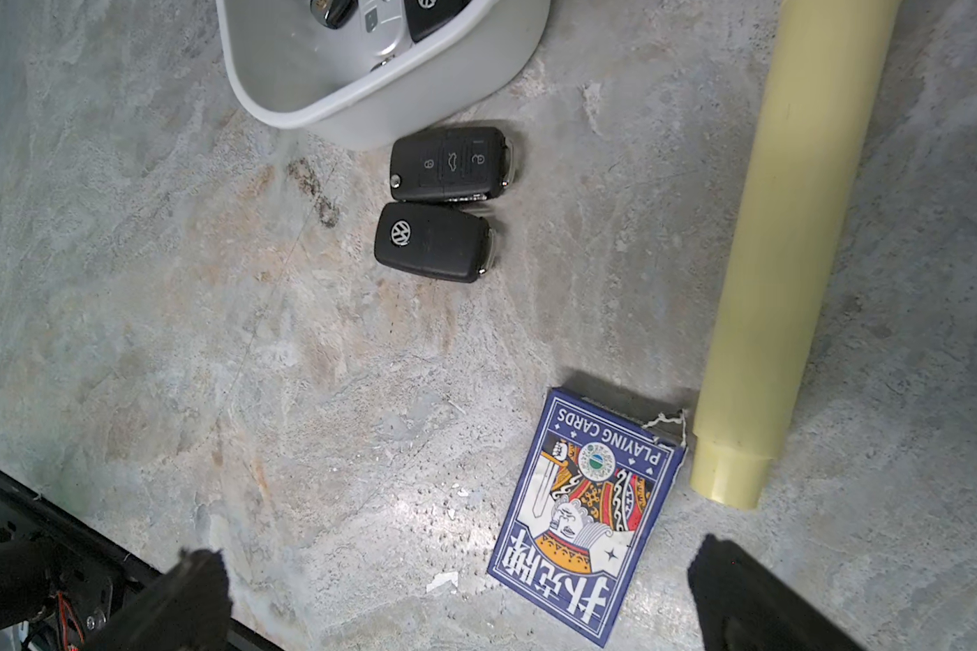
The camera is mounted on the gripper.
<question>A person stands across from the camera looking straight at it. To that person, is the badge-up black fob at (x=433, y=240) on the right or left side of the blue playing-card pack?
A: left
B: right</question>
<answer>B</answer>
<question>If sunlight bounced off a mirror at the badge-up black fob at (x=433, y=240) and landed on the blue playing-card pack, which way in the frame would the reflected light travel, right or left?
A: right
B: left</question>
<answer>A</answer>
